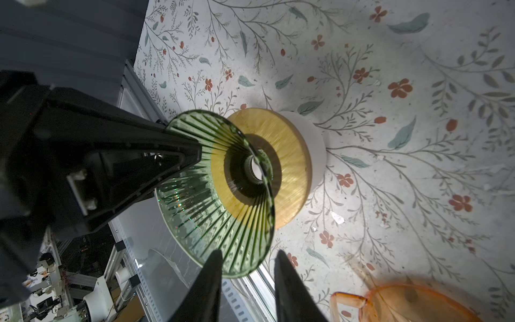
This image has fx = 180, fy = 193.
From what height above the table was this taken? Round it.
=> 22 centimeters
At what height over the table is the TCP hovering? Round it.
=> 15 centimeters
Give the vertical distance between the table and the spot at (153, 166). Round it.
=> 16 centimeters
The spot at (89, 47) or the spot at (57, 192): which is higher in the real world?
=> the spot at (57, 192)
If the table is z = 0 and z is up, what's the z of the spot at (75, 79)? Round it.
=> 9 centimeters
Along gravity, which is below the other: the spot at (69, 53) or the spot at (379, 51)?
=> the spot at (379, 51)
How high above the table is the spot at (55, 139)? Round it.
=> 21 centimeters
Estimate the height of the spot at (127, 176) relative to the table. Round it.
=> 17 centimeters
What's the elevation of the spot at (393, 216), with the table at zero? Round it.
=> 0 centimeters
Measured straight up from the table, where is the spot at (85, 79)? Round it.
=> 7 centimeters
